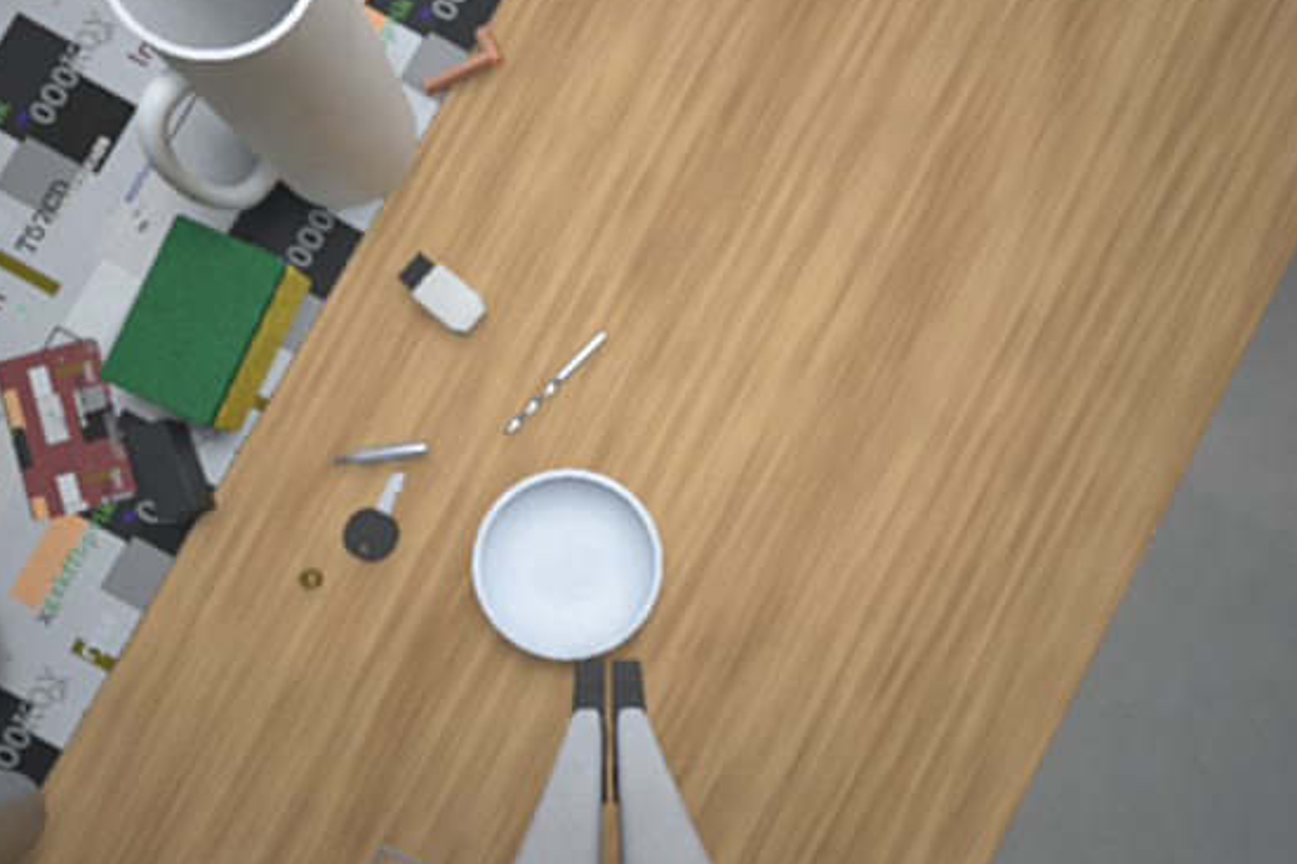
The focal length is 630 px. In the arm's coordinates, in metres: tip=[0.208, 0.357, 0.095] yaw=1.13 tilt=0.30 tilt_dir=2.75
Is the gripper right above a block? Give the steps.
Block: at (170, 469)
Where the gripper would land: (611, 583)
Error right in the picture ~ -0.216 m
Error up in the picture ~ 0.061 m
Picture right, in the arm's axes = (cos(yaw), sin(yaw)) = (cos(1.13), sin(1.13)) = (0.427, 0.904)
Picture up, in the arm's axes = (-sin(yaw), cos(yaw)) = (-0.904, 0.427)
Move = error right * picture right + error up * picture up = -0.216 * (0.427, 0.904) + 0.061 * (-0.904, 0.427) = (-0.147, -0.169) m
Goal = tip + move = (0.208, 0.357) + (-0.147, -0.169) = (0.061, 0.188) m
Distance to move = sqrt((-0.147)**2 + (-0.169)**2) = 0.224 m
Lined up (within 0.02 m)? 0.224 >= 0.02, so no
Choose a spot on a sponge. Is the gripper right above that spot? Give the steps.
Sponge: at (205, 326)
Where the gripper would land: (611, 583)
Error right in the picture ~ -0.192 m
Error up in the picture ~ 0.128 m
Picture right, in the arm's axes = (cos(yaw), sin(yaw)) = (cos(1.13), sin(1.13)) = (0.427, 0.904)
Picture up, in the arm's axes = (-sin(yaw), cos(yaw)) = (-0.904, 0.427)
Move = error right * picture right + error up * picture up = -0.192 * (0.427, 0.904) + 0.128 * (-0.904, 0.427) = (-0.198, -0.119) m
Goal = tip + move = (0.208, 0.357) + (-0.198, -0.119) = (0.010, 0.238) m
Distance to move = sqrt((-0.198)**2 + (-0.119)**2) = 0.231 m
Lined up (within 0.02 m)? 0.231 >= 0.02, so no
